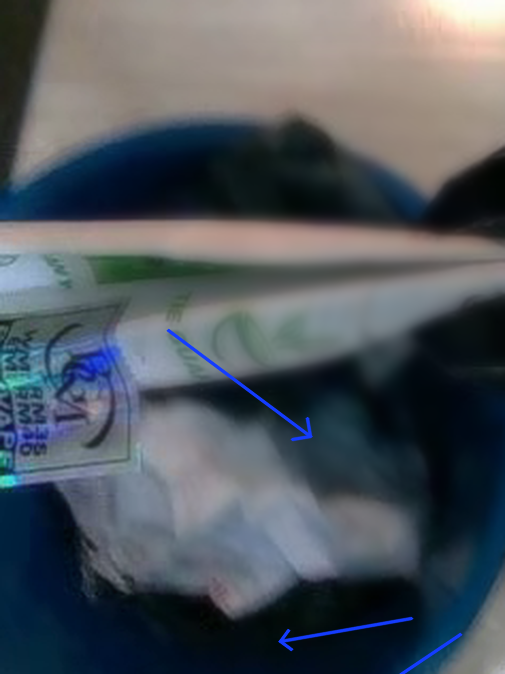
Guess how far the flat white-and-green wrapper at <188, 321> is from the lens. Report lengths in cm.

The flat white-and-green wrapper at <188, 321> is at a depth of 10.3cm.

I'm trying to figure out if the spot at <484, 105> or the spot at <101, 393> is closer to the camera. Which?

Of the spot at <101, 393> and the spot at <484, 105>, the one nearer the lens is the spot at <101, 393>.

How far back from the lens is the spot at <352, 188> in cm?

The distance between the lens and the spot at <352, 188> is 36.6cm.

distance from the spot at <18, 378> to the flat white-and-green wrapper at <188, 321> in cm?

The vector from the spot at <18, 378> to the flat white-and-green wrapper at <188, 321> has a length of 3.1cm.

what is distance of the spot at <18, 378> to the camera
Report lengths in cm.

From the viewpoint of this photo, the spot at <18, 378> is 12.1cm away.

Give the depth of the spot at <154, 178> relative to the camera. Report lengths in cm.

In camera coordinates, the spot at <154, 178> has a depth of 41.8cm.

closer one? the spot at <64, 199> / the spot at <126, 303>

Between the spot at <64, 199> and the spot at <126, 303>, the one more in the foreground is the spot at <126, 303>.

